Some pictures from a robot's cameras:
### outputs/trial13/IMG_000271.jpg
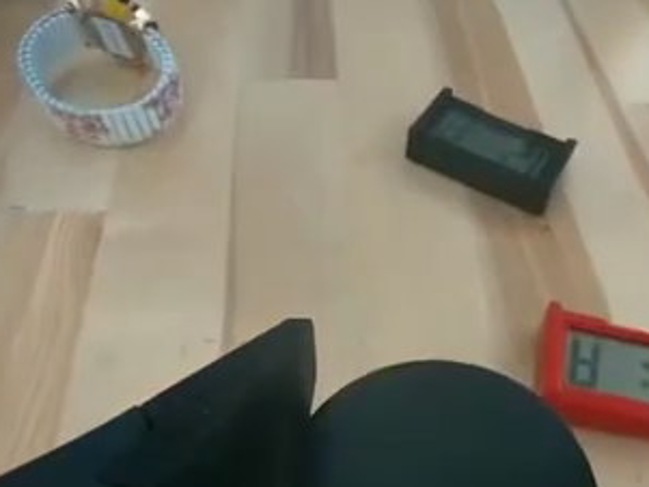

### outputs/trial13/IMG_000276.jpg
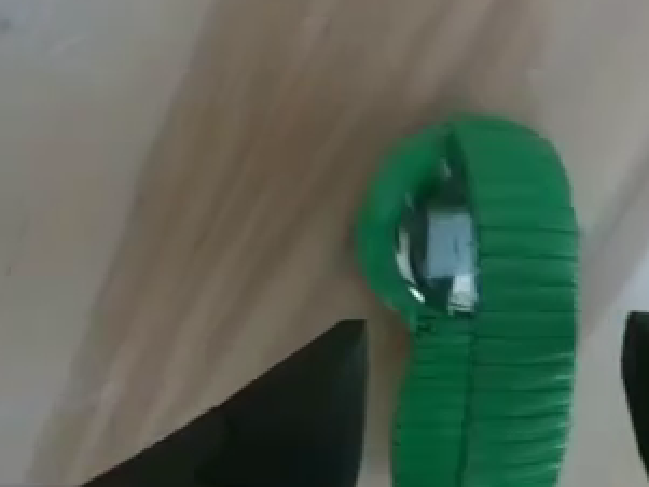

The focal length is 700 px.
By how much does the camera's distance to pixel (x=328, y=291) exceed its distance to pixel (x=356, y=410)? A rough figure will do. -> 42 millimetres
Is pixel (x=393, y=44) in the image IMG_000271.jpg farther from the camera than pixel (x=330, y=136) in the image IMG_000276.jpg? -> yes
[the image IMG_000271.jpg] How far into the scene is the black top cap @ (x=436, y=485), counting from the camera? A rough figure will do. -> 93 millimetres
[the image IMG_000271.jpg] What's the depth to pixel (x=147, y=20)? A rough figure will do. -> 298 millimetres
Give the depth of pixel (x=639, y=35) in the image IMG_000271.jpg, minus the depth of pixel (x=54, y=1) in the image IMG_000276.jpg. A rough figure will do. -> 243 millimetres
